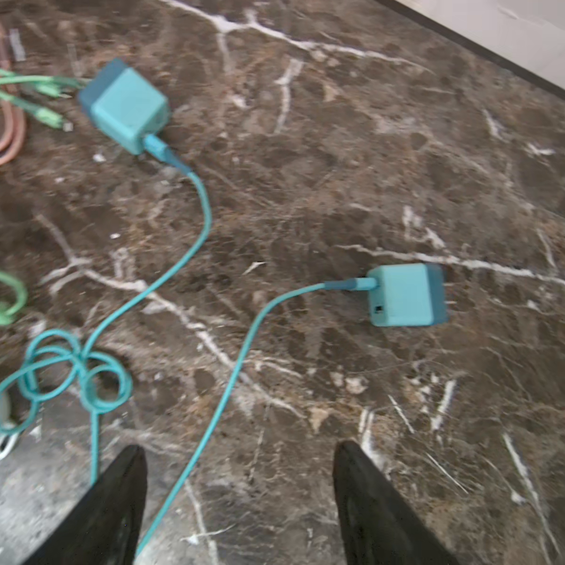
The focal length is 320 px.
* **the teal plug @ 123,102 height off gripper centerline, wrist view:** up by 9 centimeters
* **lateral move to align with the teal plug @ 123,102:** left by 8 centimeters
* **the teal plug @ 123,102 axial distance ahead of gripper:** 18 centimeters
